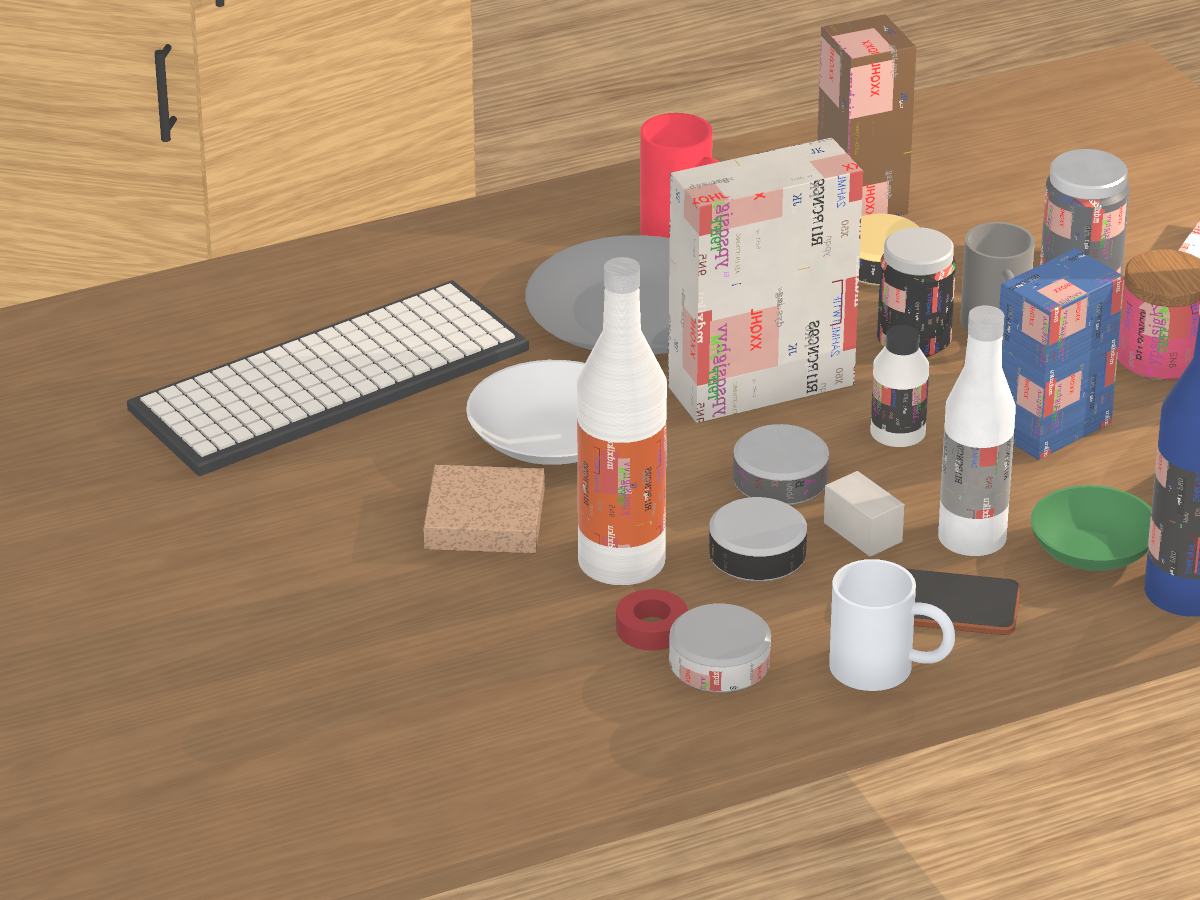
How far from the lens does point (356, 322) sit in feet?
12.118

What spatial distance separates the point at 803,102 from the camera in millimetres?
5612

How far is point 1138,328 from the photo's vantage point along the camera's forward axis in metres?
3.613

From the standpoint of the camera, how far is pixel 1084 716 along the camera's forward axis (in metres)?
4.462

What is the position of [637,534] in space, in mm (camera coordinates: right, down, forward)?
(32, 72, 3354)

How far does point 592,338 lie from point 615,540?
14.95 inches

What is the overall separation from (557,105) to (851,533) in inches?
89.41

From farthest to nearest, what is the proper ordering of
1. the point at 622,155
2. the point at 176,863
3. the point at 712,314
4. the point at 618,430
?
the point at 622,155
the point at 712,314
the point at 618,430
the point at 176,863

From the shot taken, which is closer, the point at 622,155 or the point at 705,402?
the point at 705,402

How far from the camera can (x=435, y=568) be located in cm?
340.3

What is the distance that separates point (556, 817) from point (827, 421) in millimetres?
609

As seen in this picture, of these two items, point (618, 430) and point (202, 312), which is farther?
point (202, 312)

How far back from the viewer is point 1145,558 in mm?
3412

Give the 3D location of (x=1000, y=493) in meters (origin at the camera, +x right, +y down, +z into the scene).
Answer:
(0.346, 0.038, 3.386)

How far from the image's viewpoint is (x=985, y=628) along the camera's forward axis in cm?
332.1

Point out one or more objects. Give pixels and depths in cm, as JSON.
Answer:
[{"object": "box", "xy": [870, 105], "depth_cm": 379.3}]

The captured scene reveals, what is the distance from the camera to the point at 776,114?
5584 mm

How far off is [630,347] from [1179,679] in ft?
4.754
